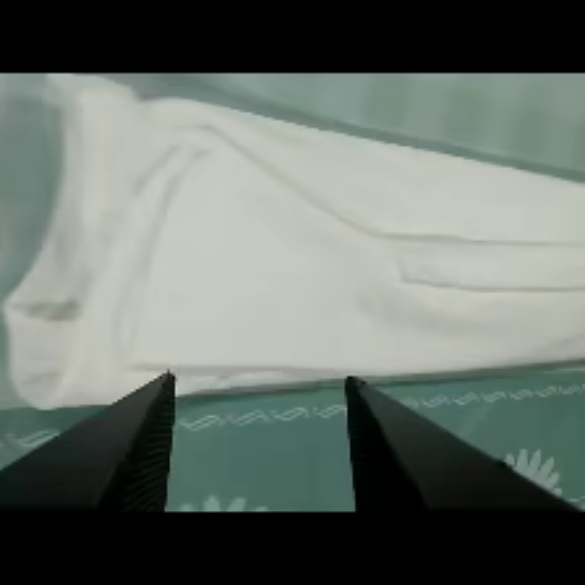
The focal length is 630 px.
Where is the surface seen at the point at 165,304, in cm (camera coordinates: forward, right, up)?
(39.3, -6.7, -0.1)

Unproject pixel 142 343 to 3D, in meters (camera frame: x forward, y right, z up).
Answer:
(0.389, -0.081, -0.025)

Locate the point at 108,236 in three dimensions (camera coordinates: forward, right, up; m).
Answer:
(0.371, -0.097, 0.039)

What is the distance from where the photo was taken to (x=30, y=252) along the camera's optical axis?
35.4cm

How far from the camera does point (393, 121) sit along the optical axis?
1.498 ft

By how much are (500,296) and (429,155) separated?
0.144 meters

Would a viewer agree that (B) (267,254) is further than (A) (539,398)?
No

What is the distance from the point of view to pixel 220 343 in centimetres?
41.4

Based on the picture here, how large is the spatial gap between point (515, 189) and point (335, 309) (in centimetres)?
19.5

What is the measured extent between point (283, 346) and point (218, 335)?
0.166 feet

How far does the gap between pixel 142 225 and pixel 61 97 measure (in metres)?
0.084

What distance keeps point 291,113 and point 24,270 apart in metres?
0.197

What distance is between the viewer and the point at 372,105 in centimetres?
44.6

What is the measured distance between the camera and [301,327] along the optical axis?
1.451ft

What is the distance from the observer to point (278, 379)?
1.439 feet

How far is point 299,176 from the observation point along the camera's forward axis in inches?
16.54

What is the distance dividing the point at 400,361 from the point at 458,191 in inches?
5.52

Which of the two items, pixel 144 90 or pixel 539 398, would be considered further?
pixel 539 398

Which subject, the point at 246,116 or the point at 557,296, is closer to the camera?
the point at 246,116

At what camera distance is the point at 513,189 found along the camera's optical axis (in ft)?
1.697

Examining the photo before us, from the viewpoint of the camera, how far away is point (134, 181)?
0.375m
